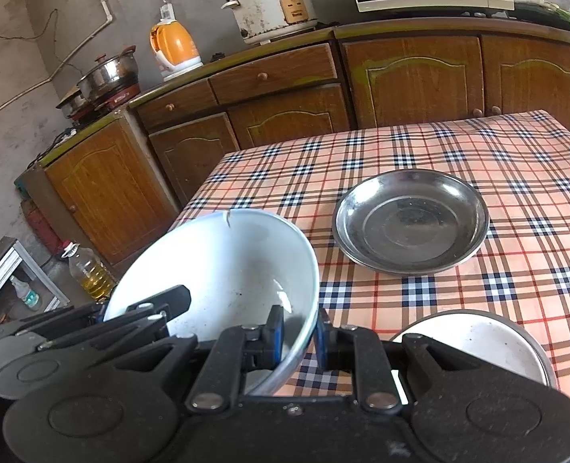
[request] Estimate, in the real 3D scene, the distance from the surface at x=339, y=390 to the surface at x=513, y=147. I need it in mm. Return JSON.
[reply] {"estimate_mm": 566}
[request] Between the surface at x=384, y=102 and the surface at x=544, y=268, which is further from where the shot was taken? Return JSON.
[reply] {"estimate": "surface at x=384, y=102"}
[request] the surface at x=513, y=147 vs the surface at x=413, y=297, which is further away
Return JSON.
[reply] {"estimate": "surface at x=513, y=147"}
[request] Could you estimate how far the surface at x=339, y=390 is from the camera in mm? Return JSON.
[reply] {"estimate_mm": 258}
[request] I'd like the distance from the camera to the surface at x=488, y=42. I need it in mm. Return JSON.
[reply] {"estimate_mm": 513}
